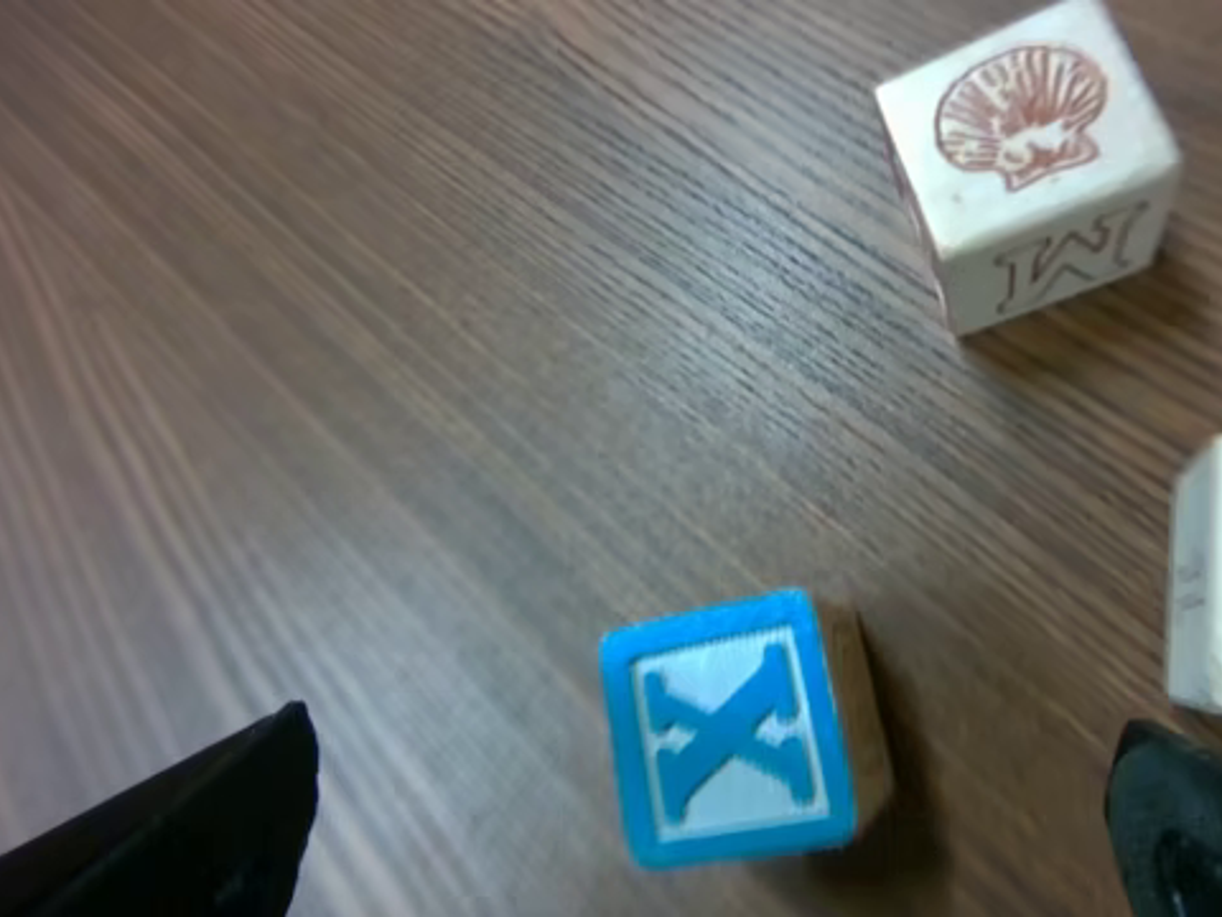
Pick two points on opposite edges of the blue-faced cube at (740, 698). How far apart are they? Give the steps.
Real size ≈ 2.9 cm
Edges: (725, 608), (766, 854)
Size in the image = √((766 − 725)² + (854 − 608)²) = 249 px
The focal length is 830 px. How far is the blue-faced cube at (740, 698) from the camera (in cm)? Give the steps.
Depth = focal length × real size / size in the image = 830 × 2.9 / 249 = 9.7 cm
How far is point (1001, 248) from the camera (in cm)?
10.7
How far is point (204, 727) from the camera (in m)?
0.169
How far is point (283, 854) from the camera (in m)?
0.088
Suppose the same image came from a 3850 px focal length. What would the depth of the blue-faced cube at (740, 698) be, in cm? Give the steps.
Depth = focal length × real size / size in the image = 3850 × 2.9 / 249 = 44.8 cm
